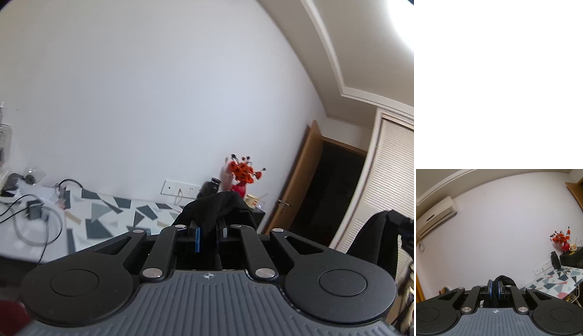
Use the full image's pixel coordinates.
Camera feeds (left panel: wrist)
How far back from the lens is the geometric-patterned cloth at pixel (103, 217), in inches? 29.1
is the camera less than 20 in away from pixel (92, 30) no
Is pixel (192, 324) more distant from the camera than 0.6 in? yes
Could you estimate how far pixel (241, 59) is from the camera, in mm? 1182
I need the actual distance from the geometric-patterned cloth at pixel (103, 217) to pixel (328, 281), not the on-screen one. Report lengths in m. 0.860
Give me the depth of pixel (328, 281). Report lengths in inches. 1.9
